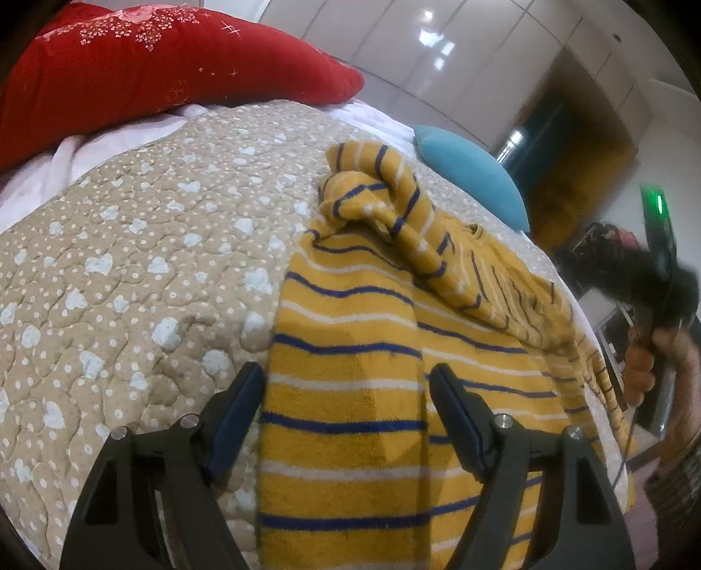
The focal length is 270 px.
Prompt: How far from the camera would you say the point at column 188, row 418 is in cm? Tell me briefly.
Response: About 6.8 cm from the camera.

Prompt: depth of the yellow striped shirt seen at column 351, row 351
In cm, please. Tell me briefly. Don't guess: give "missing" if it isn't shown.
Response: I'd estimate 12.2 cm.

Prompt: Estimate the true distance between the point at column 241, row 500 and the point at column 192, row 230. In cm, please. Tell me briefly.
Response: About 14.0 cm.

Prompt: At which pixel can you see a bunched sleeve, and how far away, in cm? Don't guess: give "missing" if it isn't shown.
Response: column 377, row 206, 17.6 cm

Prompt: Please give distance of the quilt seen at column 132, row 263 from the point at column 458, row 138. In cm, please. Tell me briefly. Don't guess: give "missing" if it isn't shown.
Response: Roughly 82.7 cm in a straight line.

